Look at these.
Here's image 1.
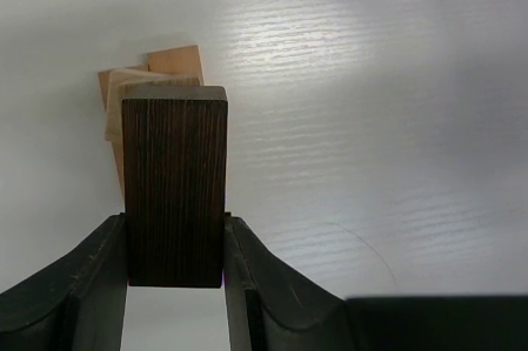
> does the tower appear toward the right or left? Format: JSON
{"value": "left"}
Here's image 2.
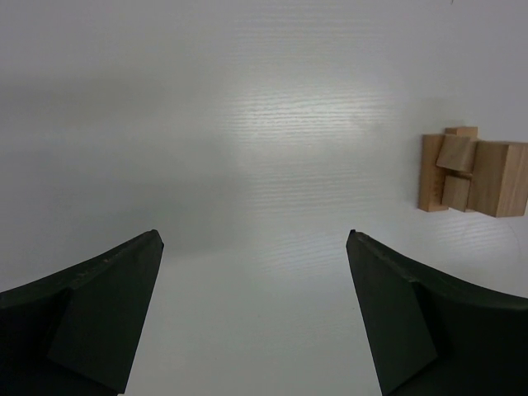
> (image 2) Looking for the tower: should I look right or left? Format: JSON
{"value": "right"}
